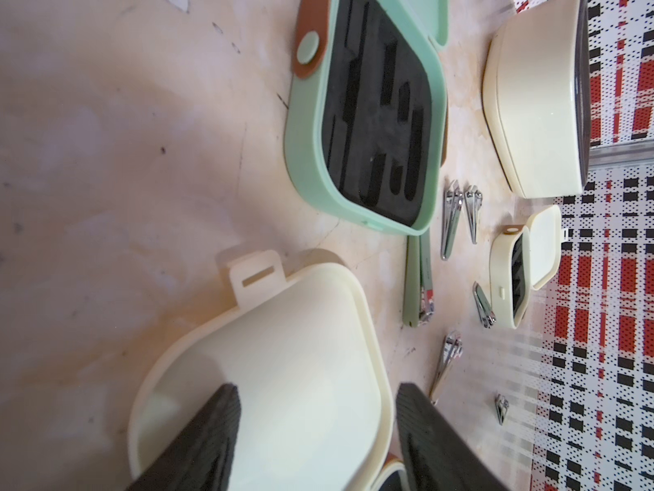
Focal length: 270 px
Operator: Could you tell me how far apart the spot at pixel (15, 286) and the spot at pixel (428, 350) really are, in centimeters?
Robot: about 23.2 centimeters
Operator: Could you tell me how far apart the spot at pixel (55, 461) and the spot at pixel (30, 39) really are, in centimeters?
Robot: about 9.6 centimeters
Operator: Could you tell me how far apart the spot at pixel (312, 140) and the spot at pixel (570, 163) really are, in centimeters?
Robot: about 33.3 centimeters
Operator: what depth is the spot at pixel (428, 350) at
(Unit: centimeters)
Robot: about 22.1 centimeters
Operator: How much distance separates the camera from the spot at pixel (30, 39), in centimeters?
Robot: about 6.0 centimeters
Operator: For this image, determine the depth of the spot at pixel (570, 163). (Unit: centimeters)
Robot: about 30.2 centimeters
